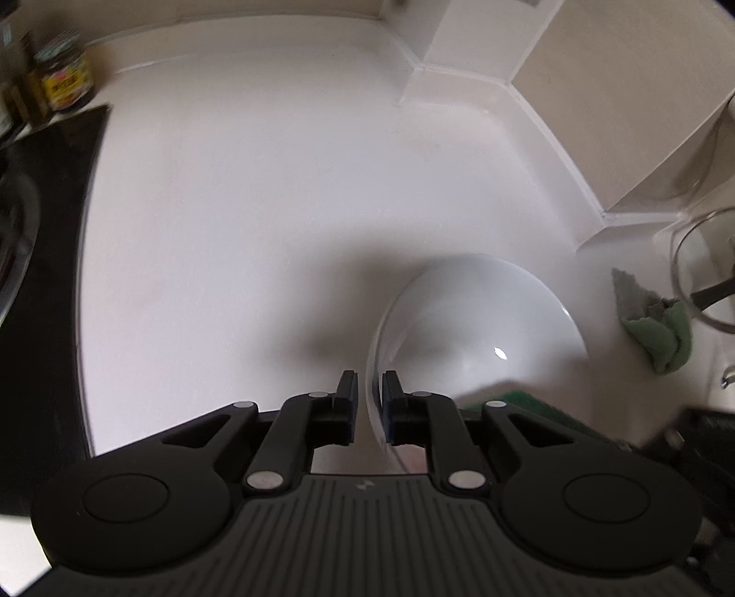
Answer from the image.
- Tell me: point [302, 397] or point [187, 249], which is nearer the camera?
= point [302, 397]
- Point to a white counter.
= [230, 230]
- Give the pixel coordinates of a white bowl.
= [478, 322]
